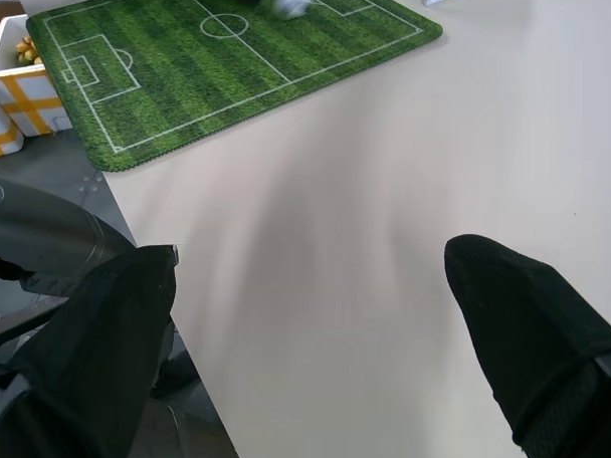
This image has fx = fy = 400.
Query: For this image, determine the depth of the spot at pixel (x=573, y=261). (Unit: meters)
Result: Maybe 0.165 m.
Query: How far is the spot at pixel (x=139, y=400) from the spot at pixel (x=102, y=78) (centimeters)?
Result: Roughly 23.6 cm.
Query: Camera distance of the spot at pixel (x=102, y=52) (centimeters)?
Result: Its depth is about 26.8 cm.
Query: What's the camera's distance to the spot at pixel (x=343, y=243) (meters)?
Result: It's about 0.173 m away.
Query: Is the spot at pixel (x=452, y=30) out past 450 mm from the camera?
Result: No.
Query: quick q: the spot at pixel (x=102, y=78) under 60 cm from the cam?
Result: Yes.
